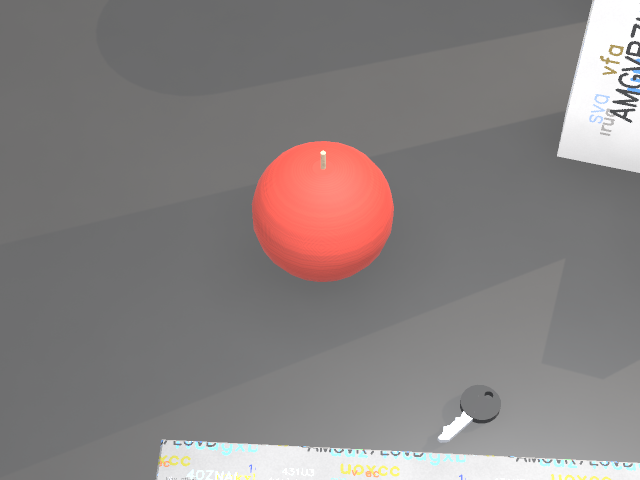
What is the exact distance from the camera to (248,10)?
0.70 m

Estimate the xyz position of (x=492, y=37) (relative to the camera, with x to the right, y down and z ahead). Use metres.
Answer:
(0.102, -0.120, 0.687)

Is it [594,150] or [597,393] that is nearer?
[597,393]

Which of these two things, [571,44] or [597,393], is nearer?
[597,393]

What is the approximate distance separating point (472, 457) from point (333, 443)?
9.6cm

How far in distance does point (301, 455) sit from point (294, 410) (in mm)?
90

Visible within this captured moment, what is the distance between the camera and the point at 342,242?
533 millimetres

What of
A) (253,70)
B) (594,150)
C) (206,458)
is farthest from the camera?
(253,70)

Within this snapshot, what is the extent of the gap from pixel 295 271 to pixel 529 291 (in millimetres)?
118

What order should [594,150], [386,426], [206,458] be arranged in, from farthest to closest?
[594,150] → [386,426] → [206,458]

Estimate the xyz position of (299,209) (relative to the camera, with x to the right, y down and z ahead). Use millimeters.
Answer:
(-9, -14, 530)

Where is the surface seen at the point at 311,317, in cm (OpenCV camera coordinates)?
(-0.4, 3.8, 56.2)

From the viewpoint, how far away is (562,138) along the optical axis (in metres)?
0.62

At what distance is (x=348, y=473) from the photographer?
435mm

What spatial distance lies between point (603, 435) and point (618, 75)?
178mm

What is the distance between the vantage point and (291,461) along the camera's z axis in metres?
0.44

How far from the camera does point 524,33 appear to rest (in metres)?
0.69

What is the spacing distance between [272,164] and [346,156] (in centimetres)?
3.6

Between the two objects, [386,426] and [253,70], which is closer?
[386,426]

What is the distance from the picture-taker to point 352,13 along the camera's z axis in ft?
2.30

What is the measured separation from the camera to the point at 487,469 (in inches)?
17.17

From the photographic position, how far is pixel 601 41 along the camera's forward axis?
56.0 cm

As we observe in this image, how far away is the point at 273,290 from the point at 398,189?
0.09m
